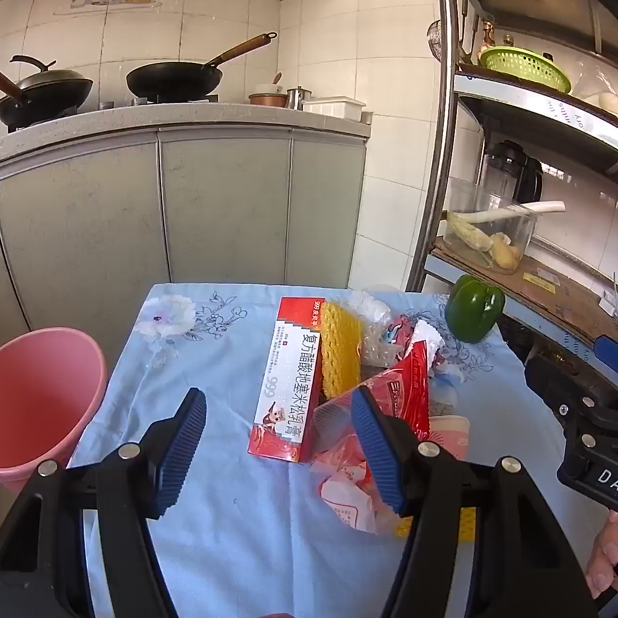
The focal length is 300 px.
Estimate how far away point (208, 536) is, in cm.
15.9
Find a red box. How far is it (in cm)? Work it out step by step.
Position in the image: (291, 385)
Edges: (264, 372), (321, 382)
Span in pixels = sqrt((321 - 264)^2 + (382 - 372)^2) = 58 px
True span ≈ 4.5 cm
Distance = focal length * true span / span in pixels = 300 * 4.5 / 58 = 23.3 cm
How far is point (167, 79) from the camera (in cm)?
59.8
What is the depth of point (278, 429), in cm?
20.6
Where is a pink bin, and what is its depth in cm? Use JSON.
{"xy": [33, 409], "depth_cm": 31.3}
